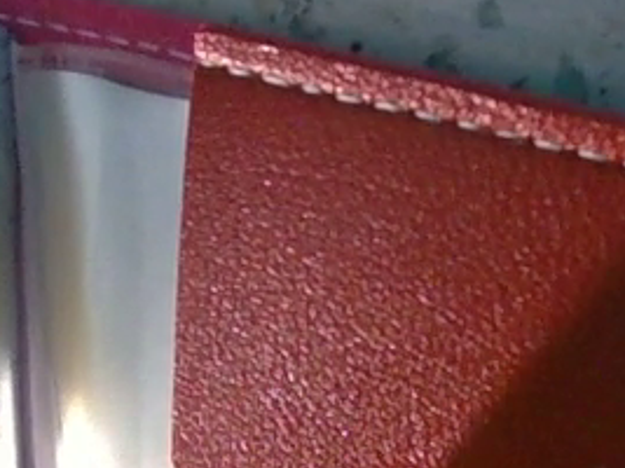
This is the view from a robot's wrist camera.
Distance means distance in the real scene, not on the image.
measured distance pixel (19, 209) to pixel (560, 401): 50 millimeters
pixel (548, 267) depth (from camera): 66 millimeters
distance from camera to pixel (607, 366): 67 millimeters
